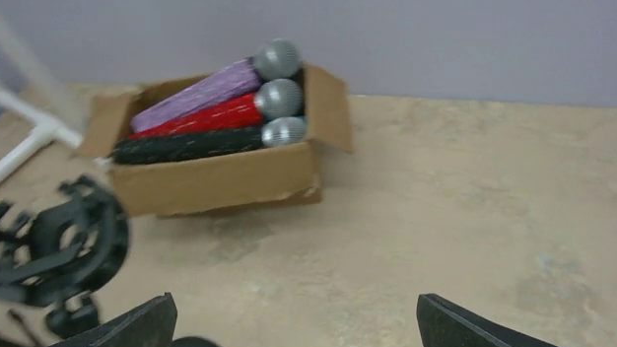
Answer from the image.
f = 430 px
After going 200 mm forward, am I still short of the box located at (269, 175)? yes
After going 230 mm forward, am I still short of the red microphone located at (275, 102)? yes
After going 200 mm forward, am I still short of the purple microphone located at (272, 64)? yes
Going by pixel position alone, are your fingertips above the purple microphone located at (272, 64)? No.
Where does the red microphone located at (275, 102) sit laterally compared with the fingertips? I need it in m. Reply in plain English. The lateral move that lines the hand up with the red microphone located at (275, 102) is 0.025 m left.
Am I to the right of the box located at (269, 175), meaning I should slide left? yes
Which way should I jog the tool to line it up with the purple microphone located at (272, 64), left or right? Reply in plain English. To center on the purple microphone located at (272, 64), the arm must translate left.
